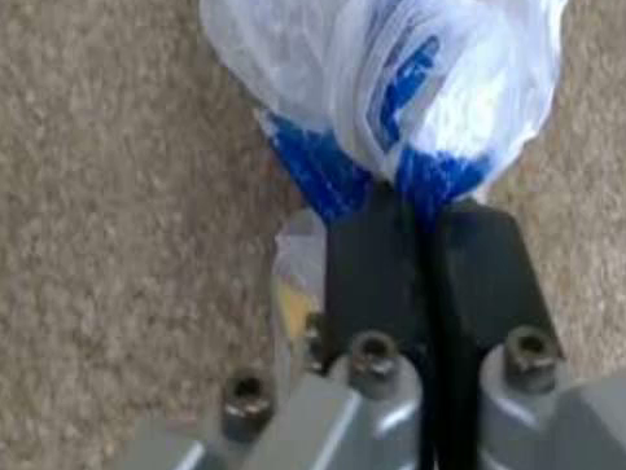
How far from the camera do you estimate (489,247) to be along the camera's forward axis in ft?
0.388

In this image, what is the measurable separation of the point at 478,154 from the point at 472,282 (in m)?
0.026

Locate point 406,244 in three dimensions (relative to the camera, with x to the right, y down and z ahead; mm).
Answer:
(18, 1, 120)

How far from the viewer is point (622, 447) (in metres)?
0.072

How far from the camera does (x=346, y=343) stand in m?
0.103

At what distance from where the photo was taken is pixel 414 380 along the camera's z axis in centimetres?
9.8

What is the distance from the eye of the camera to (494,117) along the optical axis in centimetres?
12.8

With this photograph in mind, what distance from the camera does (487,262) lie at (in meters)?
0.115

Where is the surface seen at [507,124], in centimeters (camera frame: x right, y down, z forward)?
(4.1, -1.7, 13.0)

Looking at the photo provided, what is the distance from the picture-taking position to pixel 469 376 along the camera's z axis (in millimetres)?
102

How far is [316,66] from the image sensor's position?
0.134 metres

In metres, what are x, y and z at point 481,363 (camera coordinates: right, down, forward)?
(0.027, 0.016, 0.102)

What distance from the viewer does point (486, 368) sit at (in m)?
0.097

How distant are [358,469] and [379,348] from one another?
1.8 cm
